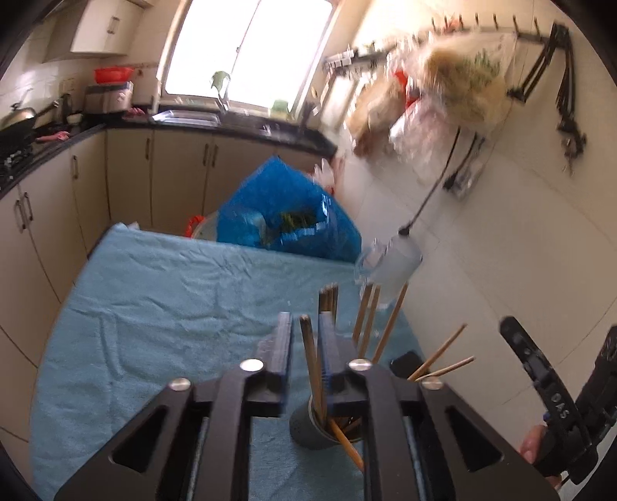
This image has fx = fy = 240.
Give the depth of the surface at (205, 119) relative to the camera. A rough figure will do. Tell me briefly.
The depth of the surface at (205, 119) is 1201mm.
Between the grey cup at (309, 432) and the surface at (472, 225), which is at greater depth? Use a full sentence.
Of the grey cup at (309, 432) and the surface at (472, 225), the more remote from the camera is the surface at (472, 225).
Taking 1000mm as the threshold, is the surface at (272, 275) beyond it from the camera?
nope
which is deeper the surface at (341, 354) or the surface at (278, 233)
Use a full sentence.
Of the surface at (341, 354) and the surface at (278, 233), the more distant from the viewpoint is the surface at (278, 233).
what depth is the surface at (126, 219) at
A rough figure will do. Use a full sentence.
From where the picture was taken, the surface at (126, 219) is about 1291mm away.
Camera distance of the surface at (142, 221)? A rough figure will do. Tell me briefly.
The surface at (142, 221) lies at roughly 1330mm from the camera.
